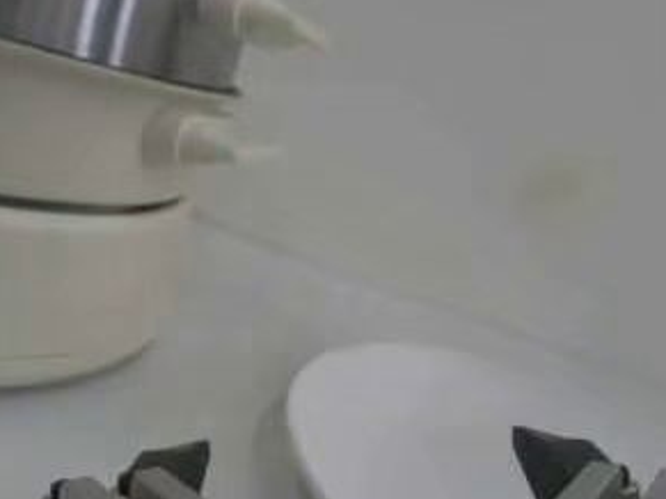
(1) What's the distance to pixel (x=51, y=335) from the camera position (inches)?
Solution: 12.8 inches
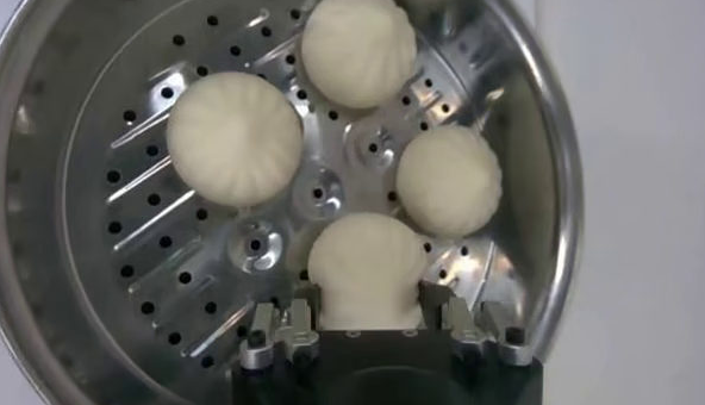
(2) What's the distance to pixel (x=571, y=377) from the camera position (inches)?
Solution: 17.4 inches
